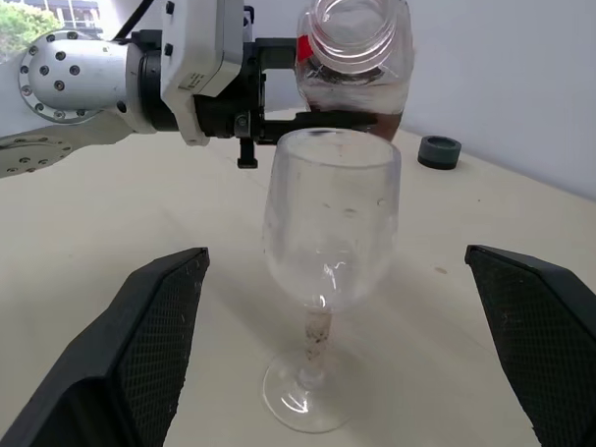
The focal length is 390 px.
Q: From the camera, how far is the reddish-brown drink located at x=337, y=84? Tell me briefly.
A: Estimated at 20.3 centimetres.
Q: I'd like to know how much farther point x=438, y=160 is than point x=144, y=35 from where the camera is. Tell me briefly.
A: 36.9 centimetres behind.
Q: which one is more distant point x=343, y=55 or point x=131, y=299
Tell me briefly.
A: That's point x=343, y=55.
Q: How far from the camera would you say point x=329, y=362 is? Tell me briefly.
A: Maybe 28.7 centimetres.
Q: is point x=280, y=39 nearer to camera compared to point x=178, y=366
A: No
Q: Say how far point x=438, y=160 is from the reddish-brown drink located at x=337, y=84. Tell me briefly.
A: I'd say 45.0 centimetres.
